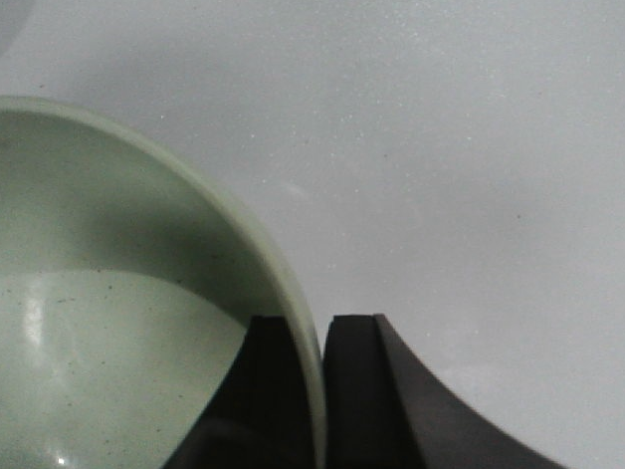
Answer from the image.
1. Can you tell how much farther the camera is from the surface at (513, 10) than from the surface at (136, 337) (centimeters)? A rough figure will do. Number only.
3
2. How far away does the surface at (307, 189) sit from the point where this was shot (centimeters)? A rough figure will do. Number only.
19
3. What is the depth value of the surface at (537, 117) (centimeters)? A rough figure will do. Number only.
18
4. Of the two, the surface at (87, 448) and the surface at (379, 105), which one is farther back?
surface at (379, 105)
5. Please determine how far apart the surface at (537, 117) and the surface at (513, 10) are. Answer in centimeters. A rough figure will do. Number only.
4
